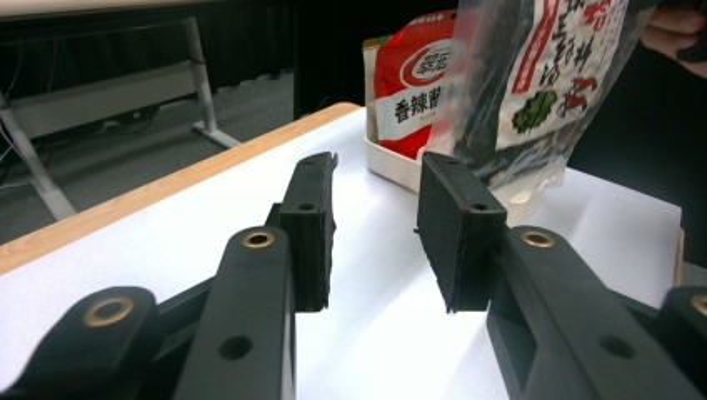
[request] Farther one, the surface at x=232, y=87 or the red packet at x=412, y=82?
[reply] The surface at x=232, y=87.
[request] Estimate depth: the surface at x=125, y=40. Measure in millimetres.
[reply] 1798 mm.
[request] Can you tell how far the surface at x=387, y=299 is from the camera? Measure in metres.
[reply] 0.34 m.
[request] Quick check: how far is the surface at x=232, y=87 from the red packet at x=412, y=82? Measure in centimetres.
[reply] 235 cm.
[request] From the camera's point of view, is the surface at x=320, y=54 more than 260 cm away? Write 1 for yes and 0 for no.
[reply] 0
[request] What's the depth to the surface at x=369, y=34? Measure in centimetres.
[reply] 131 cm.
